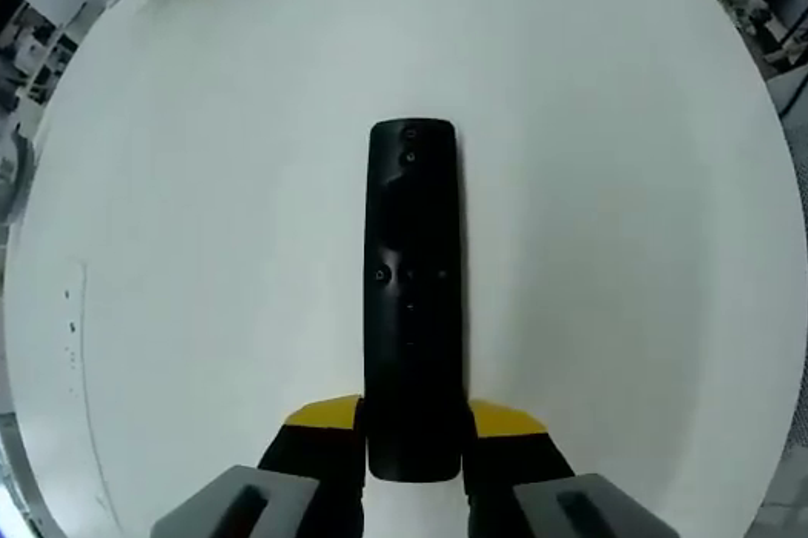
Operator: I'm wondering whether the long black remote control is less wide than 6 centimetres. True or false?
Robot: True
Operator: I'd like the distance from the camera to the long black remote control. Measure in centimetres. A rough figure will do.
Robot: About 10 centimetres
